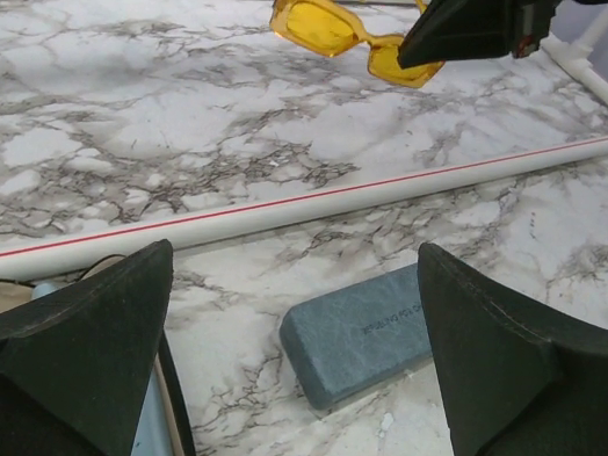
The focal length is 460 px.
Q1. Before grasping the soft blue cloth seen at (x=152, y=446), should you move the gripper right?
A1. nope

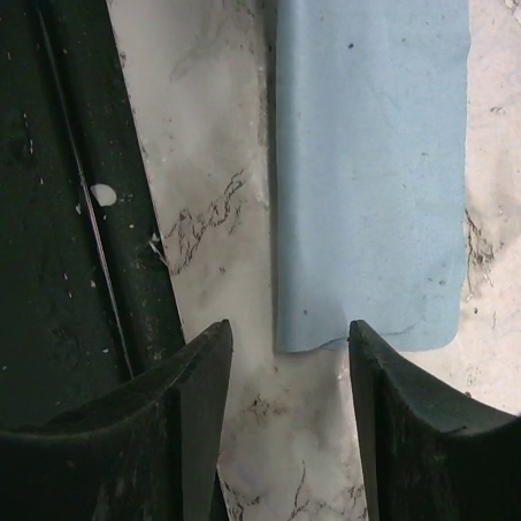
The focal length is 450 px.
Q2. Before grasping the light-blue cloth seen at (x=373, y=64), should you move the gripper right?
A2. yep

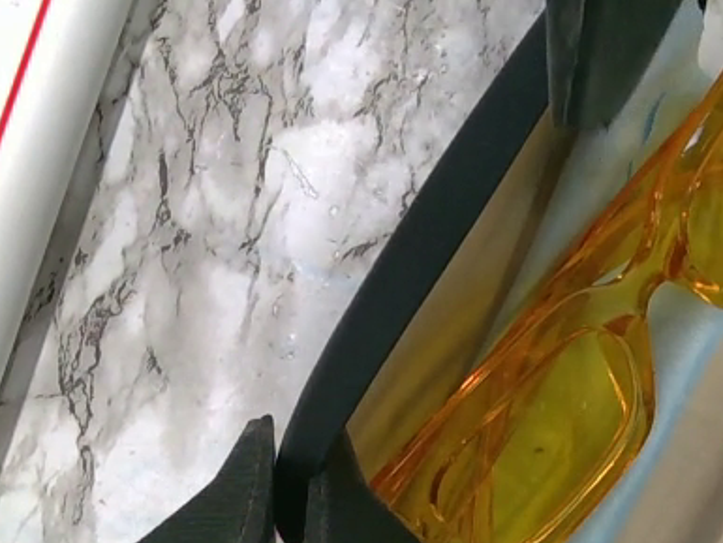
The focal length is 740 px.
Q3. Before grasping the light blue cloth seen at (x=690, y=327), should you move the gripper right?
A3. yep

